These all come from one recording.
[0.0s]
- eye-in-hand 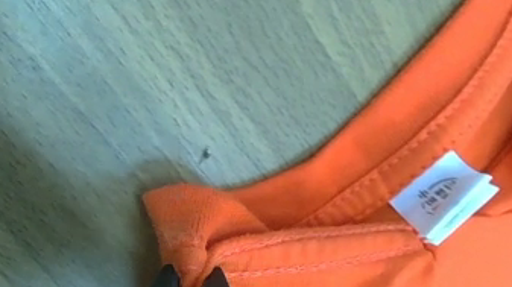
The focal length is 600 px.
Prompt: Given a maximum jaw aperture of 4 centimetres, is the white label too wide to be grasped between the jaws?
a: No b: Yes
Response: a

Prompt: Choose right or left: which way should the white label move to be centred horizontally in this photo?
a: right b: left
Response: b

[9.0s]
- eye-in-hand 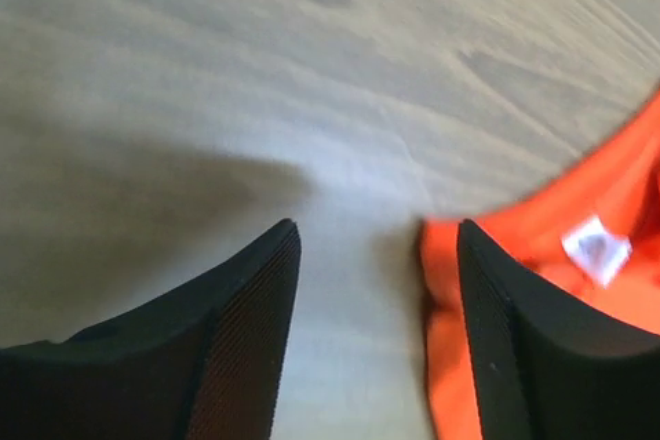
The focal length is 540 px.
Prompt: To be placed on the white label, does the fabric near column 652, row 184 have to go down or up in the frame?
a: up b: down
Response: b

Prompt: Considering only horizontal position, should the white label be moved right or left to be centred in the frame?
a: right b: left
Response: b

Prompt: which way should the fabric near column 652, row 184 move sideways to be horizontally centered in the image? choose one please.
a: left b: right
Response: a

